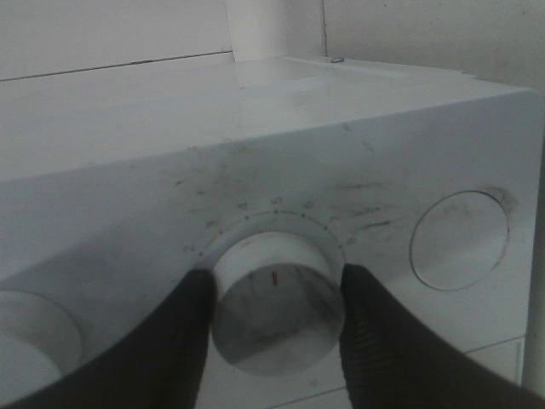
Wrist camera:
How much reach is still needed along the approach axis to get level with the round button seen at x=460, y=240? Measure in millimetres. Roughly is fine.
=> 20 mm.
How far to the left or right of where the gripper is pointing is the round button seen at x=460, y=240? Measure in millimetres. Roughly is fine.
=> 61 mm to the right.
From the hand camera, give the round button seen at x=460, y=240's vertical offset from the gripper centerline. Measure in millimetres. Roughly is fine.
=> 7 mm up.
